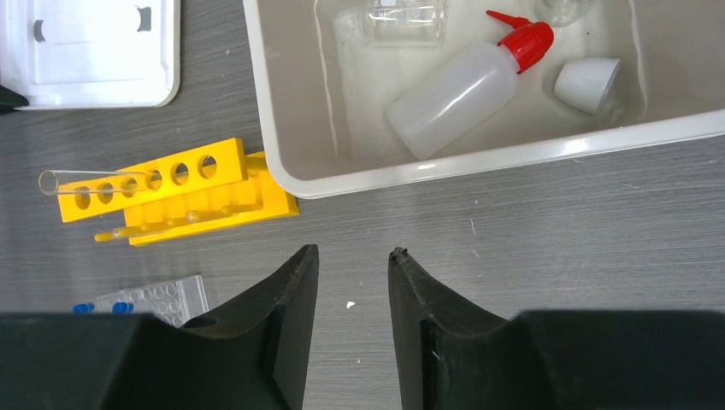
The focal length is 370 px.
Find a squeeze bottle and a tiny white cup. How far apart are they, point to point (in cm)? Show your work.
Squeeze bottle: pixel (469, 89), depth ≈ 30.3 cm
Tiny white cup: pixel (587, 76), depth ≈ 29.5 cm
Offset across the image ≈ 9.4 cm
Depth offset = 30.3 − 29.5 = 0.8 cm
Distance = √(offset across the image² + depth offset²) = √(9.4² + 0.8²) = 9.4 cm
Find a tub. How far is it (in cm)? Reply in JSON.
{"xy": [331, 80], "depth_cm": 36.1}
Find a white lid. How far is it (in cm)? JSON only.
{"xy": [89, 50], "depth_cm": 48.1}
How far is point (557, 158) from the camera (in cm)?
20.9
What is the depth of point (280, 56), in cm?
27.6
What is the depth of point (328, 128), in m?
0.34
